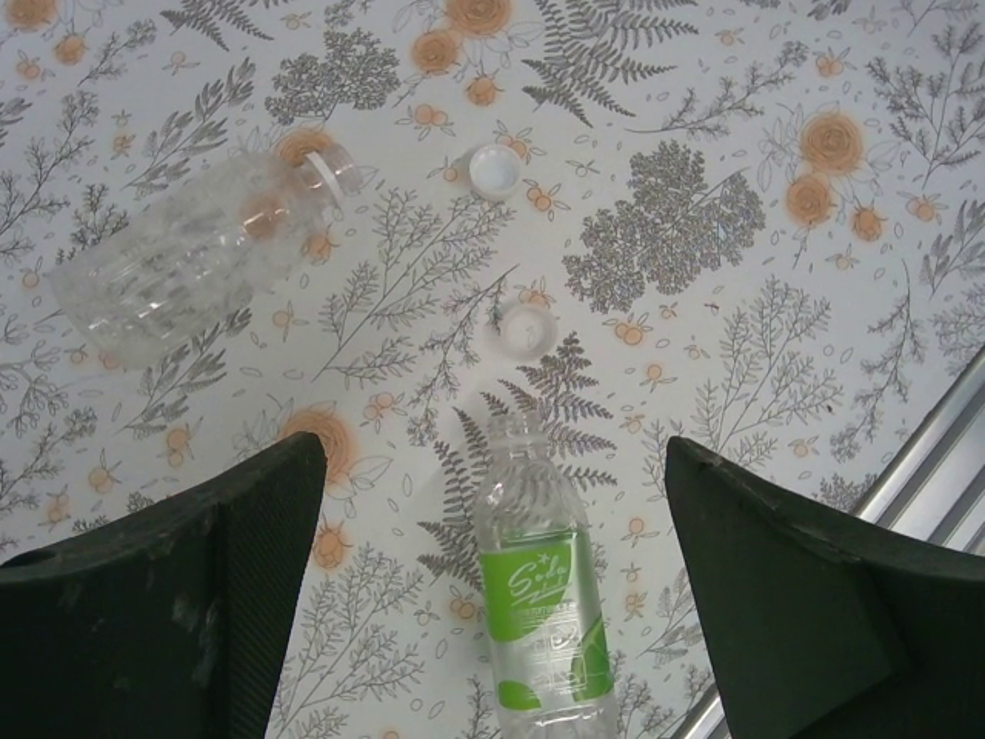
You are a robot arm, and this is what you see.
which side of the image does the aluminium rail at 924,447 need to move toward to line up with the gripper? Answer: left
Closer to the gripper's fingertips: the tiny round white screw cap at 524,327 or the small plastic green-labelled bottle at 539,608? Answer: the small plastic green-labelled bottle
If the camera-carrying gripper advances 73 mm, do the fingertips stop short of the point even with the aluminium rail at 924,447? (Y/N) Answer: Y
